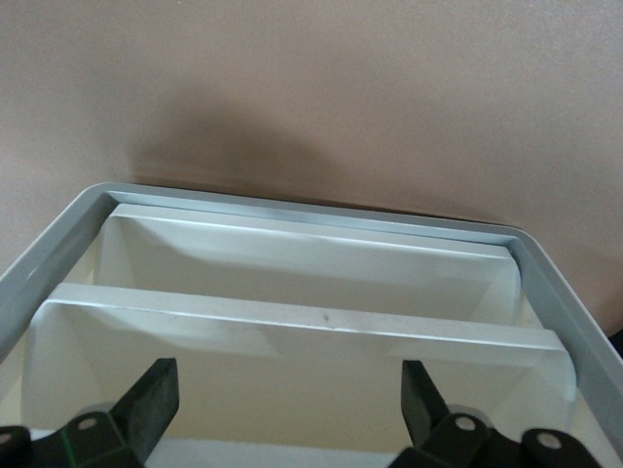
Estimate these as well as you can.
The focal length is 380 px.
Input: Find the depth of the point at (333,409). A rough figure will do. Use a full sentence.
Output: The camera is separated from the point at (333,409) by 0.22 meters.
Input: distance from camera to the divider at pixel (291,327)? A rough figure will do. Use a full sentence.
Output: The camera's distance to the divider at pixel (291,327) comes out to 0.18 meters.
Input: Estimate the real-world distance between the point at (600,409) and the point at (250,305). A rough figure will do. Use a full sentence.
Output: The real-world distance between the point at (600,409) and the point at (250,305) is approximately 0.17 meters.
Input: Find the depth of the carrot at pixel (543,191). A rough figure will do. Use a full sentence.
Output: I can't answer that: there isn't a carrot in the photo.
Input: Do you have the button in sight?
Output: Nope
